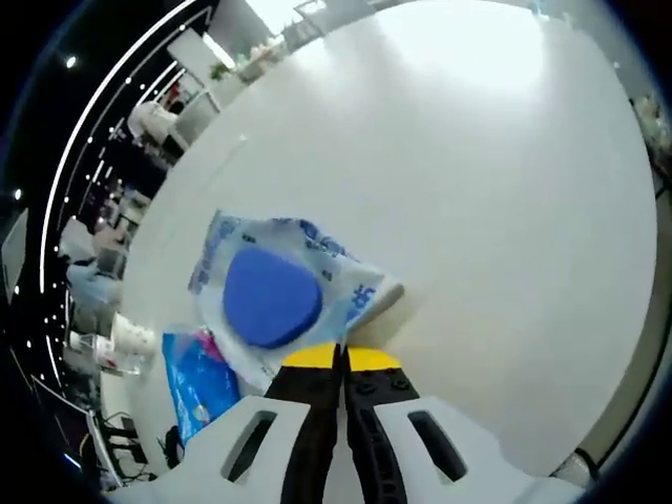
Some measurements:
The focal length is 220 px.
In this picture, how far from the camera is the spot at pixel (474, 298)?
105 mm
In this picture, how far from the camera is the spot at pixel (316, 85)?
329 mm
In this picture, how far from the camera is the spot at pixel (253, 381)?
128 mm
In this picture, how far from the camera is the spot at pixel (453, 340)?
101 mm
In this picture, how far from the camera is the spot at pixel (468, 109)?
157 mm
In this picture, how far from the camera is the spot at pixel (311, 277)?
146 mm
